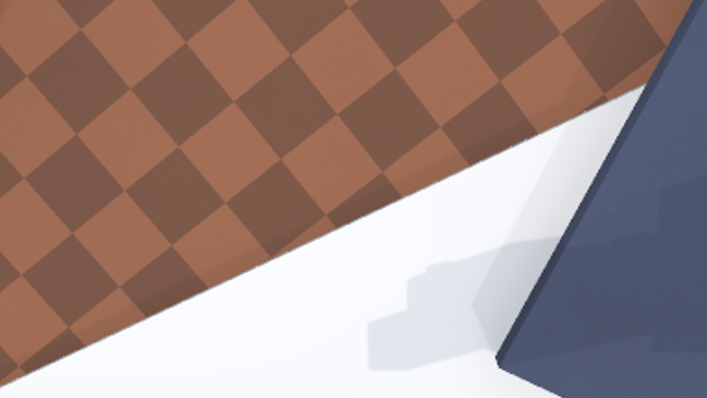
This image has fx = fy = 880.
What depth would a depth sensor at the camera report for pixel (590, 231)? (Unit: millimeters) 168
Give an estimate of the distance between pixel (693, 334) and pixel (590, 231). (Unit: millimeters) 30
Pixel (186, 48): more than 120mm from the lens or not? yep
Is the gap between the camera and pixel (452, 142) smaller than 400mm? yep
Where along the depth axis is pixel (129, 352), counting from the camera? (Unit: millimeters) 183
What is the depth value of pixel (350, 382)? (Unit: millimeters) 183
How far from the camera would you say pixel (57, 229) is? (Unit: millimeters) 180
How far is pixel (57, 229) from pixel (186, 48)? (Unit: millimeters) 46
